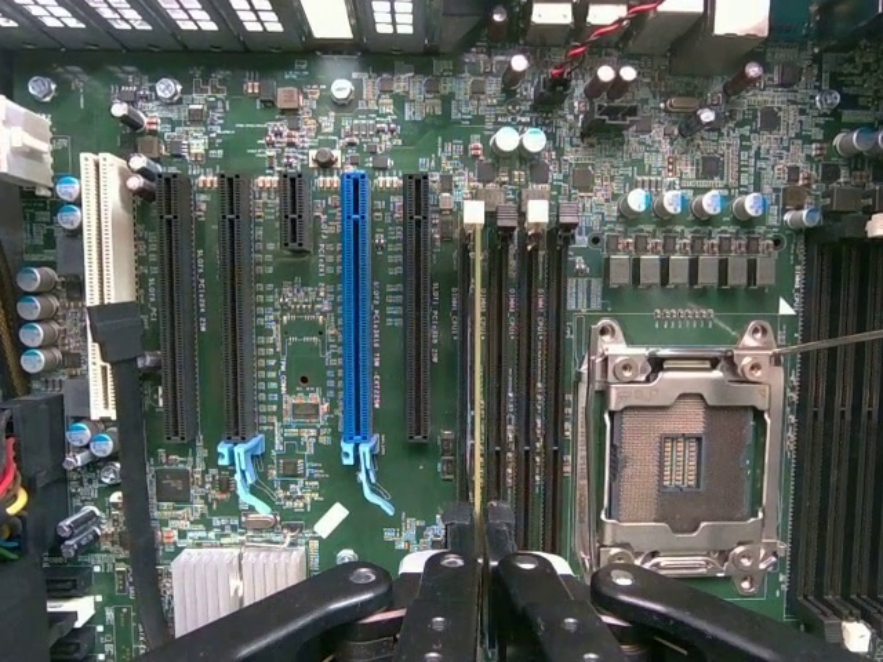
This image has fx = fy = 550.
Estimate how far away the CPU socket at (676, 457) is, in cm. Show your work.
True span ≈ 7.7 cm
Endpoints: (576, 457), (781, 457)
Span in pixels = 781 - 576 = 205 px
Distance = focal length * true span / span in pixels = 550 * 7.7 / 205 = 20.7 cm
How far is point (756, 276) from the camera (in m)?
0.19
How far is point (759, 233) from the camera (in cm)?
19.5
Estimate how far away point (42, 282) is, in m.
0.18
